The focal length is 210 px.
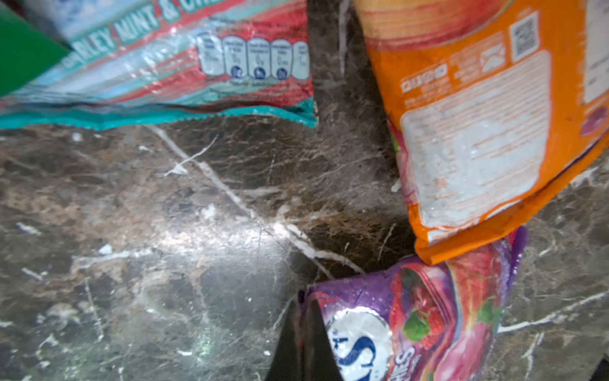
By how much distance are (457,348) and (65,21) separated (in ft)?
0.71

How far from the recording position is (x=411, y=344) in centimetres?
10.9

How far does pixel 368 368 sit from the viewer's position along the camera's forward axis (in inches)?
4.07

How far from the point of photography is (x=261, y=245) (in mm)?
132

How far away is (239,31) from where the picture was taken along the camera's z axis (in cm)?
7.3

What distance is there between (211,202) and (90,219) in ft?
0.21

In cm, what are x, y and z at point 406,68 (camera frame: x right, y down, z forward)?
(3.9, -4.3, 8.2)

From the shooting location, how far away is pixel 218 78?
8.0 cm

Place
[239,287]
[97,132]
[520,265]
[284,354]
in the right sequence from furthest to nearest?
[520,265], [239,287], [97,132], [284,354]

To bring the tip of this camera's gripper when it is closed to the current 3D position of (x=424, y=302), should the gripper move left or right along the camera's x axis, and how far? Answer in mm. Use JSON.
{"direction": "right", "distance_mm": 65}

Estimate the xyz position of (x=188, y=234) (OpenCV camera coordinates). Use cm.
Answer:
(-6.7, 2.5, 12.3)

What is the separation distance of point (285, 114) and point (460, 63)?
6.8 cm

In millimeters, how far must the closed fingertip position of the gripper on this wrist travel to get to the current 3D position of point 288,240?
44

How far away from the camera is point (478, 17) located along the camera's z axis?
0.245 ft

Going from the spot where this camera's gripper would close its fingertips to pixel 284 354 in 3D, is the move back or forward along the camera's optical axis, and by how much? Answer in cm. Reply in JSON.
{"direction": "back", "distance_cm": 3.0}

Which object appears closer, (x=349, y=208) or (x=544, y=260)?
(x=349, y=208)

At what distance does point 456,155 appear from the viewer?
0.09 metres

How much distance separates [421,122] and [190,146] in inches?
4.31

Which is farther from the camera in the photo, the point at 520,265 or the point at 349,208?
the point at 520,265

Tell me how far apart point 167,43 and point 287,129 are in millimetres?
58

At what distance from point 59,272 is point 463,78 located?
22.0cm

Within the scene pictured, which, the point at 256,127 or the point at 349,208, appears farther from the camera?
the point at 349,208

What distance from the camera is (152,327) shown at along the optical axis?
14.0 cm

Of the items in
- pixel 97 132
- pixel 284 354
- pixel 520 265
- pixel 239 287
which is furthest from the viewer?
pixel 520 265

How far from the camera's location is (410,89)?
0.278 ft

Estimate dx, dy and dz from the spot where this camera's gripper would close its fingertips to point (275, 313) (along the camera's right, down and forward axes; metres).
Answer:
(-0.019, 0.031, 0.054)

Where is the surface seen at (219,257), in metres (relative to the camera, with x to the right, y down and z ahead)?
(-0.052, 0.040, 0.130)
